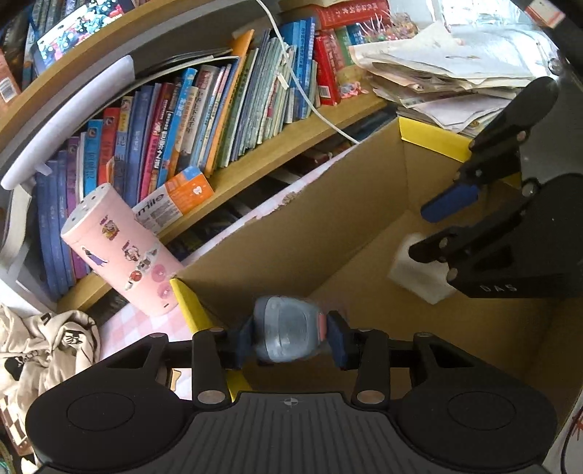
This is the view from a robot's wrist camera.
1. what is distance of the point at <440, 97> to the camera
32.6cm
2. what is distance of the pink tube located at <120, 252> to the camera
24.6cm
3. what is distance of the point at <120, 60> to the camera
19.4cm
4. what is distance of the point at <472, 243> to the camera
11.1cm
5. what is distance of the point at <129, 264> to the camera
25.8cm
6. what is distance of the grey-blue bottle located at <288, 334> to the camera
12.6cm
